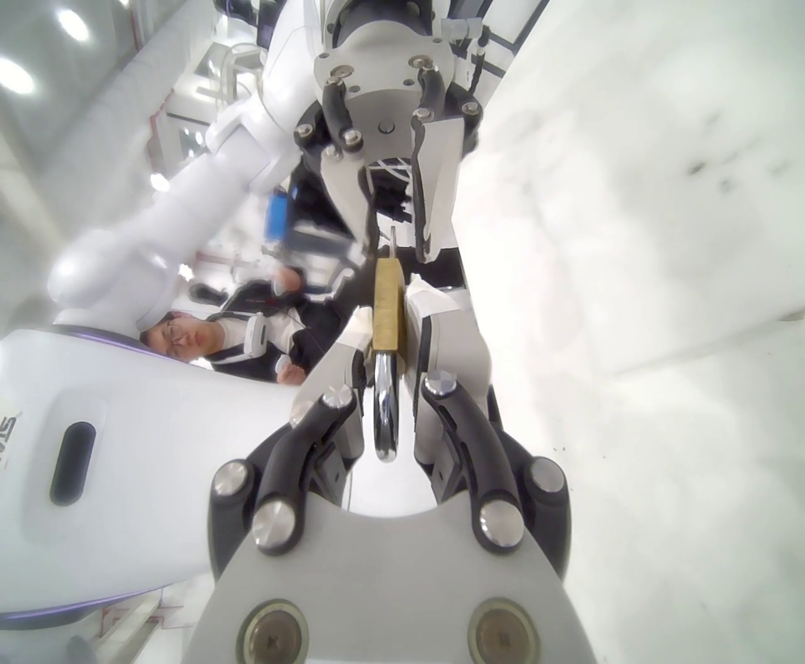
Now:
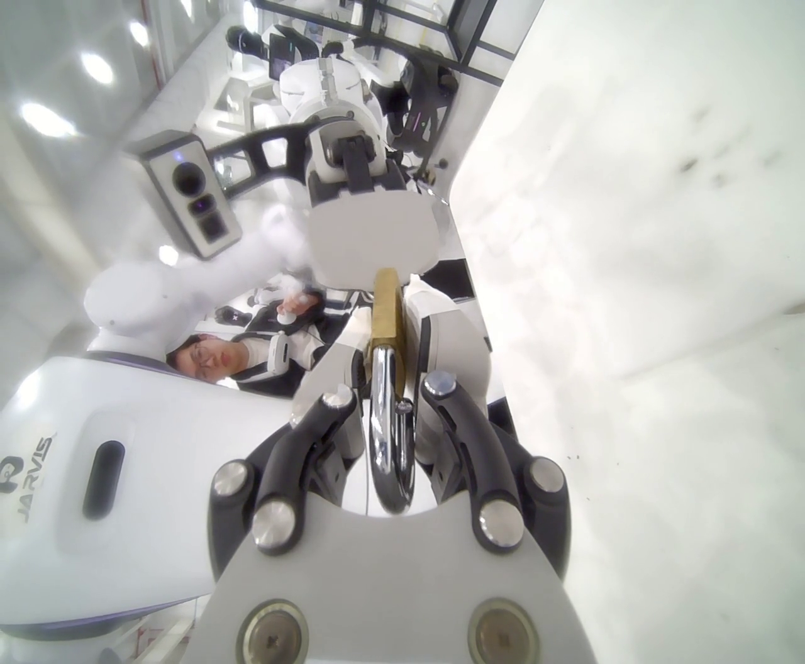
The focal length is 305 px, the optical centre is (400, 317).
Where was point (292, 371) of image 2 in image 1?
[269, 354]
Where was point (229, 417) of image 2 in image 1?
[209, 400]
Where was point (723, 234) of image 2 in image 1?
[725, 240]
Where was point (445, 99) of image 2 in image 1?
hidden
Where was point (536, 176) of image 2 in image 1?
[538, 169]
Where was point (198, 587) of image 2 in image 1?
[177, 574]
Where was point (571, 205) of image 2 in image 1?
[573, 201]
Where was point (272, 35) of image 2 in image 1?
[262, 1]
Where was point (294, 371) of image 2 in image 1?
[271, 354]
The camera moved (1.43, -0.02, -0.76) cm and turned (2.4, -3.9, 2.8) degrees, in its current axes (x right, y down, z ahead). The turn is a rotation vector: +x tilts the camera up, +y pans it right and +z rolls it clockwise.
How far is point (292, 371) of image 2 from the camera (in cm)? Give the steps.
Match in image 1: (269, 354)
Lens distortion: small
With the camera's turn undone = (269, 354) rotated by (-2.4, 3.9, -2.8) degrees = (294, 372)
Disparity in x = 294 - 292 = 2 px, too small to triangulate
Depth ≈ 111.6 cm
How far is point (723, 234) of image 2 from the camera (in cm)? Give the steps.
Match in image 1: (725, 240)
Lens distortion: too large to triangulate
Depth ≈ 16.3 cm
